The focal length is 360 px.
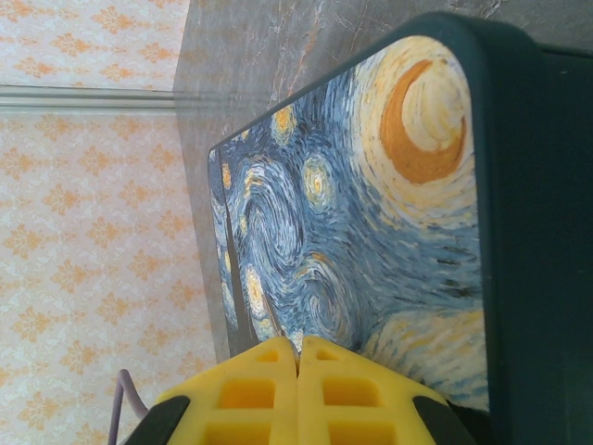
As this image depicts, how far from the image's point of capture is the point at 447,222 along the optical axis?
61 mm

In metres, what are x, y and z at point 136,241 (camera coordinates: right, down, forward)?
(-0.317, 0.043, 0.700)

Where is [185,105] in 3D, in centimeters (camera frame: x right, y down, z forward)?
(-19.5, -19.4, 61.3)

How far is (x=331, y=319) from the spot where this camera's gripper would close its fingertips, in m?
0.013

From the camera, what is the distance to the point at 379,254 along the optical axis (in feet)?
0.255

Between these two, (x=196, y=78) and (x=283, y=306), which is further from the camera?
(x=196, y=78)

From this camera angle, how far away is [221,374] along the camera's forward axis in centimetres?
7.2

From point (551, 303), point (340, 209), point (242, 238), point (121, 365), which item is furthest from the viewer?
point (121, 365)

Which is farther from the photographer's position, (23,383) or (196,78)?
(23,383)

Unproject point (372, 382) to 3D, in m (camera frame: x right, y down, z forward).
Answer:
(0.014, 0.032, 0.071)

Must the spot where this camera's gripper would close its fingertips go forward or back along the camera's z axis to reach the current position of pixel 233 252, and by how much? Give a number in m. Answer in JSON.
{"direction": "forward", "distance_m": 0.079}

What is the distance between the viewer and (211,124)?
472 mm

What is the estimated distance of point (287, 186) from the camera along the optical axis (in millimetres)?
113

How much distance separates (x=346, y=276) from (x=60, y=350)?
71.0 centimetres

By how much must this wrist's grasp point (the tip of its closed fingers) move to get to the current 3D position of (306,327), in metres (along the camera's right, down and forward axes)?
(0.001, -0.001, 0.020)

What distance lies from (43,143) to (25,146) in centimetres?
2.8

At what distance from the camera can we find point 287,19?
25.5 centimetres

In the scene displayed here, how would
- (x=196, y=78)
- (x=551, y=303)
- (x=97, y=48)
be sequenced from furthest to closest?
(x=97, y=48) > (x=196, y=78) > (x=551, y=303)

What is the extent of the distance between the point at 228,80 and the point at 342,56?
22.0 centimetres

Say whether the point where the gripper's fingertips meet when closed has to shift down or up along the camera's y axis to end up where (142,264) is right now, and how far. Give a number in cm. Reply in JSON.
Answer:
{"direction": "down", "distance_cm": 5.2}

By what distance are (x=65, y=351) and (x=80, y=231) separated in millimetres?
212

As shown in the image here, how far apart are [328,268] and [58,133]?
2.506 feet

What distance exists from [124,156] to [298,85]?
0.583 m

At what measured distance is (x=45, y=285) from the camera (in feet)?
2.058

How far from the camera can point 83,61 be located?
0.608 m

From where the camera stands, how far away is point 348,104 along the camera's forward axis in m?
0.081

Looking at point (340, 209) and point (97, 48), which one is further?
point (97, 48)
